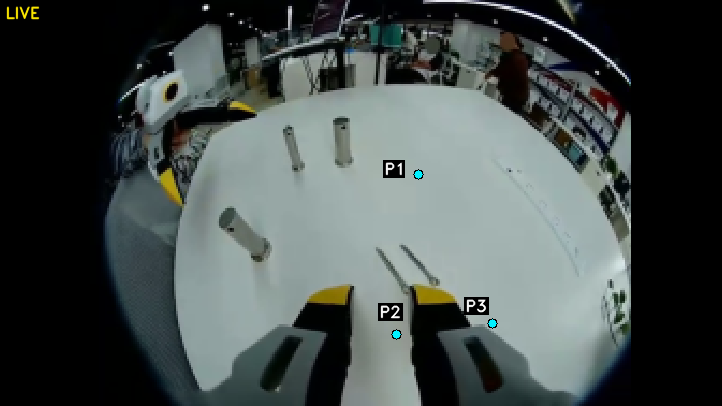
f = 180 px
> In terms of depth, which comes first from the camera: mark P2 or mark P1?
Mark P2.
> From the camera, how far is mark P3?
11.8 centimetres.
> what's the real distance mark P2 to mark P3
10.0 centimetres.
